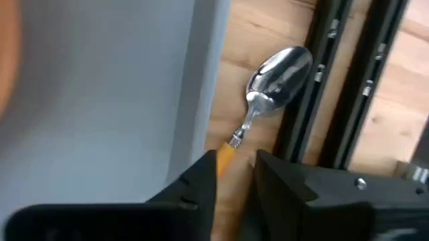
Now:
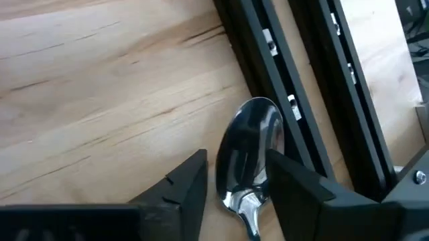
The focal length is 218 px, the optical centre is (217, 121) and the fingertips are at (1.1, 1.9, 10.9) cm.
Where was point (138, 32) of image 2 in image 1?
out of view
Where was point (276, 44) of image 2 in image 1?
[336, 32]
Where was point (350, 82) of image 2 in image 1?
[361, 90]
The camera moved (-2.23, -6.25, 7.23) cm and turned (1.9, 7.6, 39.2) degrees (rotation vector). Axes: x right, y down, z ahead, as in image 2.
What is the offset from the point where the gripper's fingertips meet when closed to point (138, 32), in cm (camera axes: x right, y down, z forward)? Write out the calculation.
Same point in image 1: out of view, so can't triangulate
Depth by eye: about 10.3 cm
Right of the camera = (x - centre x) * depth / focal length = (138 - 217) * 10.3 / 218 = -3.7 cm
Down from the camera = (y - centre y) * depth / focal length = (32 - 121) * 10.3 / 218 = -4.2 cm
From the fingertips = (right, down, depth) - fingertips = (-3.7, -4.2, 10.3) - (1.1, 1.9, 10.9) = (-4.8, -6.1, -0.6) cm
Would closing now pinch that exact spot? no
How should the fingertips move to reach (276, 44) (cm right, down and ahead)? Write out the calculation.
Same point in image 1: (336, 32)
Lens distortion: small
Without the rotation = (336, 32) rotated by (-1.9, -7.6, -39.2) degrees = (227, 1)
Parallax in x = 227 - 276 = -49 px
Pixels from centre = 227 - 217 = 10 px
Depth = (focal length * move right - pixels from centre * move ahead) / parallax = (218 * (-2.23) - 10 * 7.23) / (-49) = (-486.14 - 72.3) / (-49) = -558.44 / (-49) = 11.4 cm
Right of the camera = (x - centre x) * depth / focal length = (276 - 217) * 11.4 / 218 = 3.1 cm
Down from the camera = (y - centre y) * depth / focal length = (44 - 121) * 11.4 / 218 = -4.0 cm
From the fingertips = (right, down, depth) - fingertips = (3.1, -4.0, 11.4) - (1.1, 1.9, 10.9) = (2.0, -5.9, 0.5) cm
Would closing now pinch that exact spot? no
